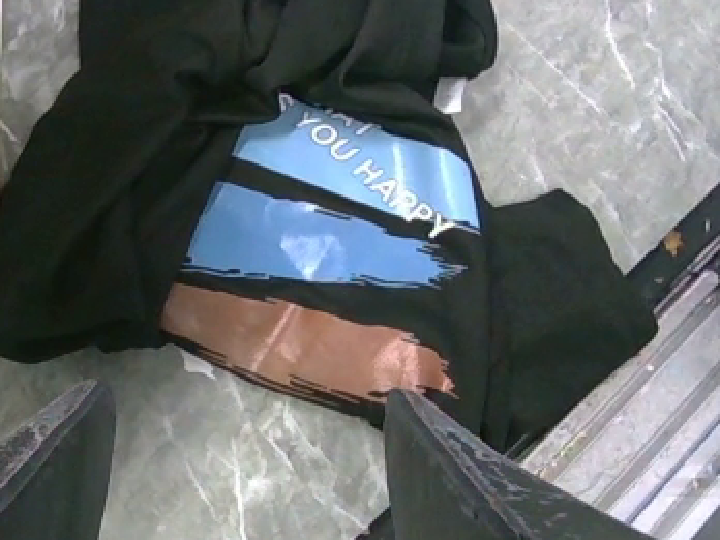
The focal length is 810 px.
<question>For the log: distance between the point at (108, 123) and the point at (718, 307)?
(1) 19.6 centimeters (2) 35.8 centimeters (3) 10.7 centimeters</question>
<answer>2</answer>
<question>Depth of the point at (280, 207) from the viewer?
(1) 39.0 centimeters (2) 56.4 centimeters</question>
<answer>1</answer>
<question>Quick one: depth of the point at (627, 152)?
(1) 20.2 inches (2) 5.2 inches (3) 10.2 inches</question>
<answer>1</answer>
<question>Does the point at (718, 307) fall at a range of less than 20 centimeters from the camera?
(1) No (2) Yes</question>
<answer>1</answer>
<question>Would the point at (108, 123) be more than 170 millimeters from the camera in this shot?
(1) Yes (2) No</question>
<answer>1</answer>
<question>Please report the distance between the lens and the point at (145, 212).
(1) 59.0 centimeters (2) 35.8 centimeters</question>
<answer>2</answer>
